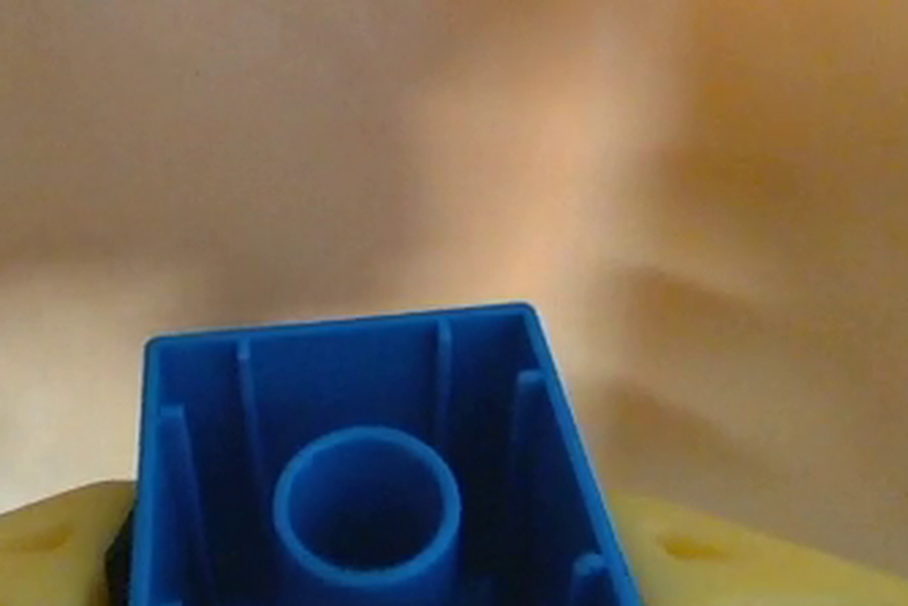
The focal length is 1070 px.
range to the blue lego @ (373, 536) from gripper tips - 0.6 centimetres
